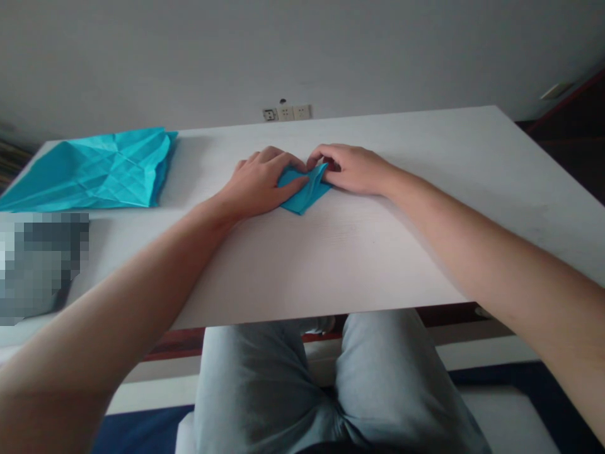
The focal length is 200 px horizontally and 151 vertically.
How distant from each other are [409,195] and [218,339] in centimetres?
46.0

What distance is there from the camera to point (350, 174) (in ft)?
0.846

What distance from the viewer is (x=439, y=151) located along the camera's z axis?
1.074ft

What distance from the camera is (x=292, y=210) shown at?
27.4cm

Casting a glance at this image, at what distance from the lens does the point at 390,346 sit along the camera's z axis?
323 millimetres

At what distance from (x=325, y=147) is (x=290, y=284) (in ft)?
0.811

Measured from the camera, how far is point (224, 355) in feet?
1.157

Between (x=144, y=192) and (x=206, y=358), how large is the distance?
1.313 feet

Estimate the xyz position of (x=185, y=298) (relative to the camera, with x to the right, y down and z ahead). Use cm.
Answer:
(-12.8, 10.4, 21.9)

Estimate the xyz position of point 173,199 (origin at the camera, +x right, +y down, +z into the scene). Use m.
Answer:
(-0.196, -0.055, 0.309)

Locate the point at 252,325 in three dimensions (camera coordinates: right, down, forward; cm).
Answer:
(-9.9, 25.7, 38.8)

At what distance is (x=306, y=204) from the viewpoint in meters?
0.277

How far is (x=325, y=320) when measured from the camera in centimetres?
69.0

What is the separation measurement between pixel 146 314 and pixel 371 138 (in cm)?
45.8

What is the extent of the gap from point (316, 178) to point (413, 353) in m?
0.410

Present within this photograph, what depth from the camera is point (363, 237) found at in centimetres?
25.1

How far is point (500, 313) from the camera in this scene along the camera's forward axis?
17.9 cm
